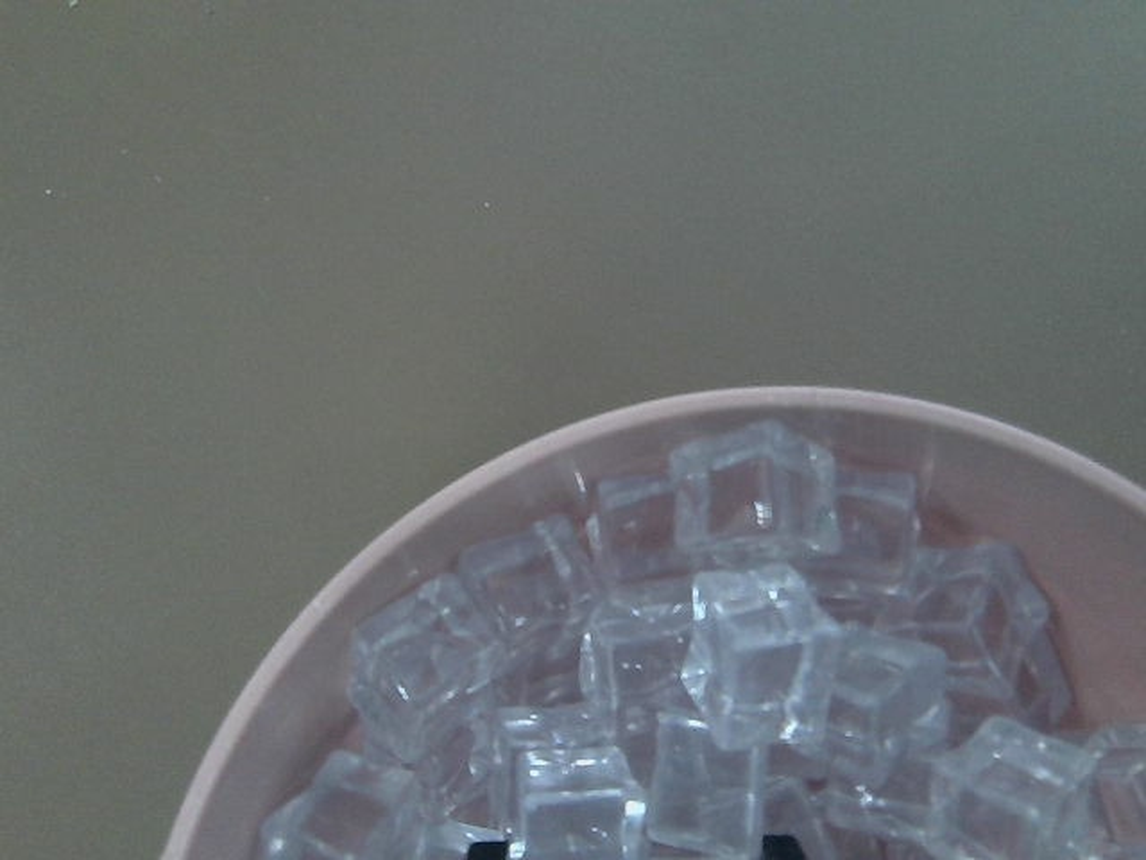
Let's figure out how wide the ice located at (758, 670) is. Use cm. About 2.6 cm.
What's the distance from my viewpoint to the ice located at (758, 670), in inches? The depth is 6.1 in.
